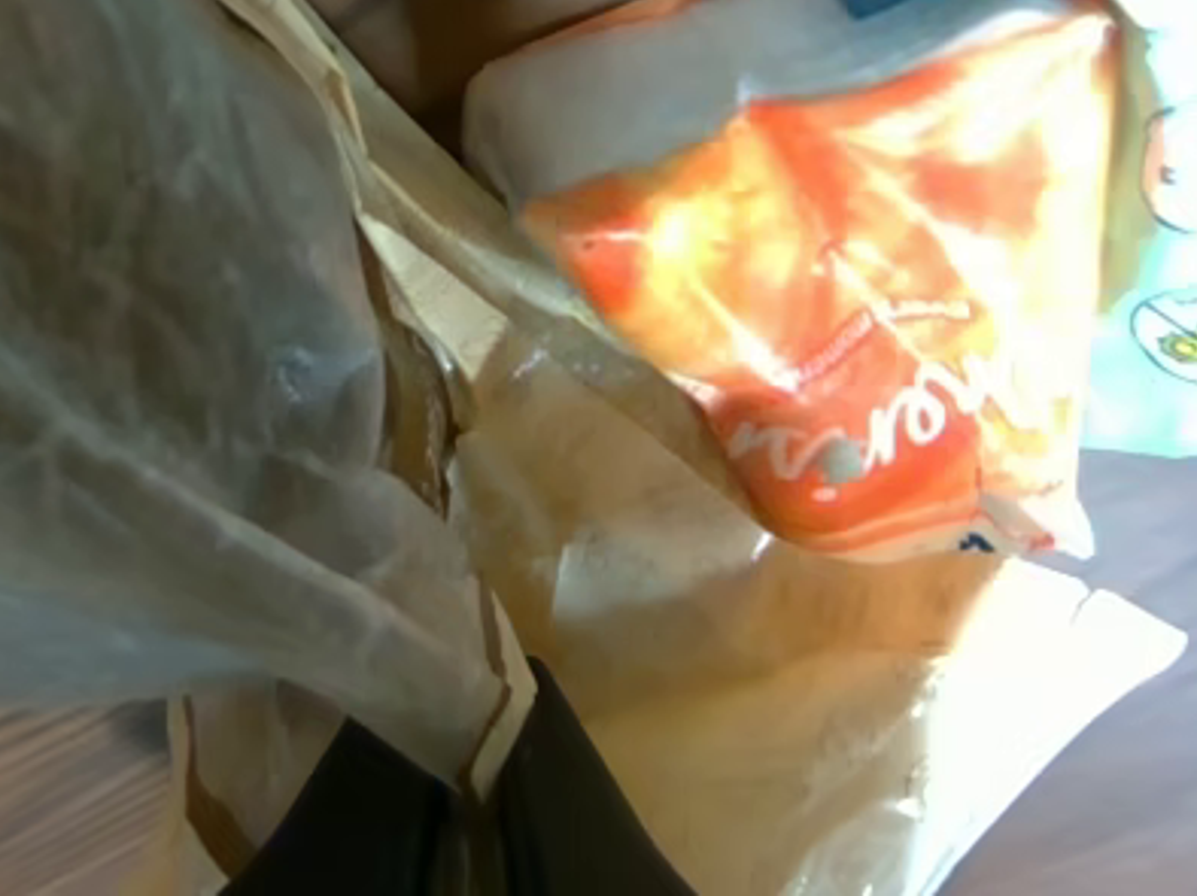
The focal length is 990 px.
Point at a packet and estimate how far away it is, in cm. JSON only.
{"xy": [840, 262], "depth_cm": 9.0}
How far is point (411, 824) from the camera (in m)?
0.063
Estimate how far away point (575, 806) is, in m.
0.064
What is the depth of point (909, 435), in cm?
9.8
